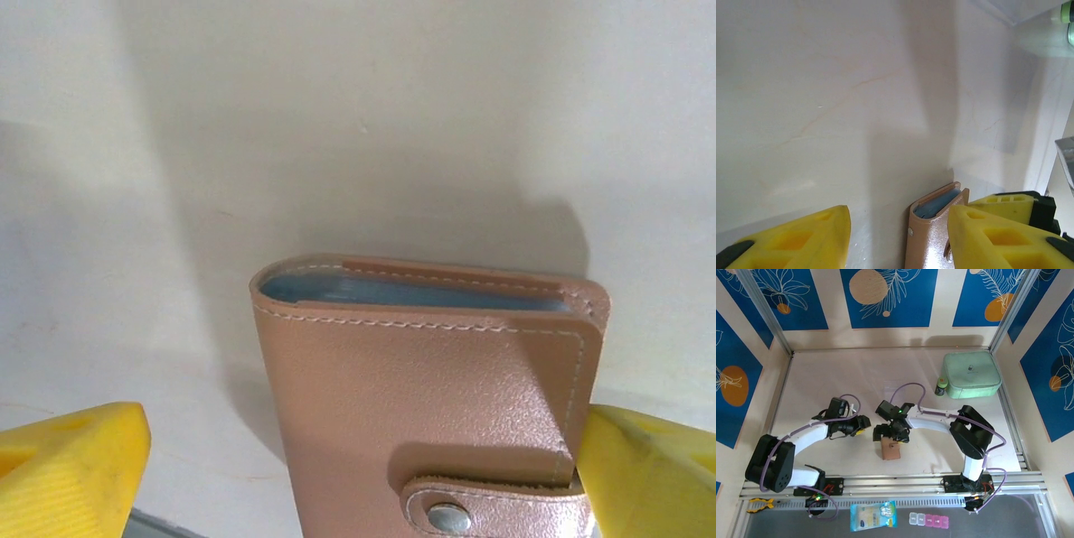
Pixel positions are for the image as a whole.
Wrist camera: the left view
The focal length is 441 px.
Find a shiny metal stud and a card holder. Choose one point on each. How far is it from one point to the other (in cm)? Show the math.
Shiny metal stud: pixel (448, 518), depth ≈ 9.7 cm
Card holder: pixel (425, 405), depth ≈ 9.1 cm
Gap in the image plane ≈ 2.8 cm
Depth gap = 9.7 - 9.1 = 0.6 cm
Straight-line distance = sqrt(gap in the image plane^2 + depth gap^2) = sqrt(2.8^2 + 0.6^2) = 2.9 cm
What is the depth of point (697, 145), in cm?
7.5
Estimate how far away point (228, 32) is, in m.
0.092
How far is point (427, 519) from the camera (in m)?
0.099
